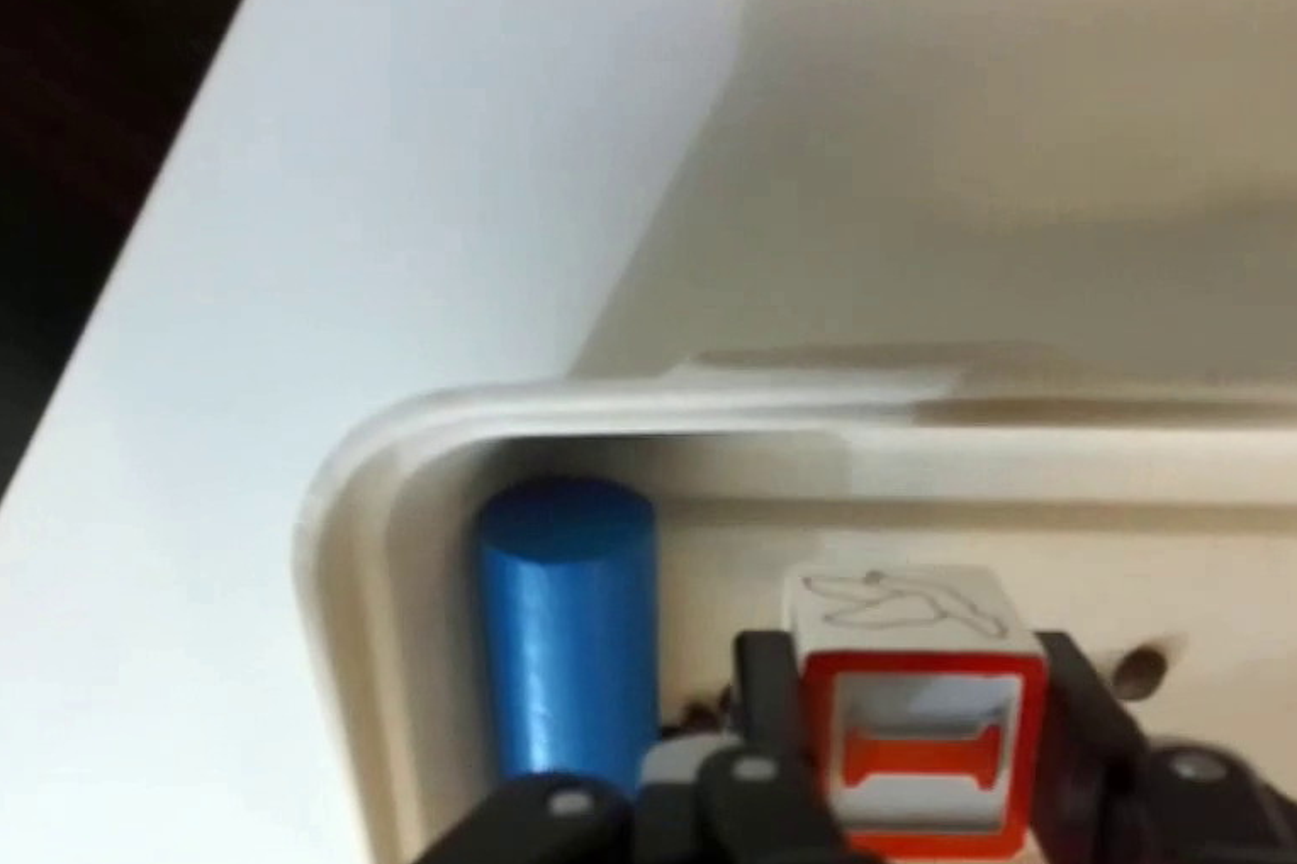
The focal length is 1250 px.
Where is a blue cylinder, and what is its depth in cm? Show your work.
Pixel: (572, 640)
Edges: (479, 635), (656, 631)
Size in pixels = √((656 − 479)² + (635 − 631)²) = 177 px
Physical size ≈ 2.9 cm
Depth = focal length × physical size / size in pixels = 1250 × 2.9 / 177 = 20.5 cm
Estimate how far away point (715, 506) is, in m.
0.213
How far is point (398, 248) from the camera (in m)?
0.197
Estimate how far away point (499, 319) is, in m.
0.203
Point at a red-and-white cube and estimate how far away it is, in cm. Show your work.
Pixel: (919, 611)
Edges: (917, 567), (917, 858)
Size in pixels = 858 − 567 = 291 px
Physical size ≈ 4.0 cm
Depth = focal length × physical size / size in pixels = 1250 × 4.0 / 291 = 17.2 cm
